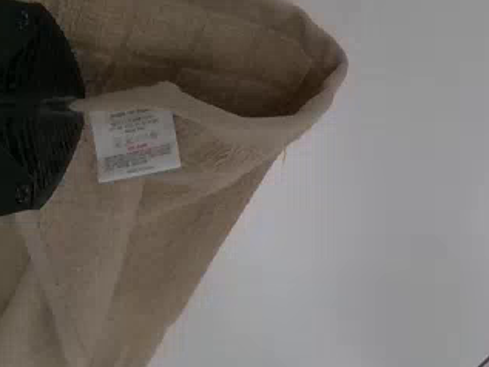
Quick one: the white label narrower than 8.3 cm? Yep.
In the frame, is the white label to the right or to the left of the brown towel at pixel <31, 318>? Right.
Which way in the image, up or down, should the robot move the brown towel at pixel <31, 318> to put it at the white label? Up.
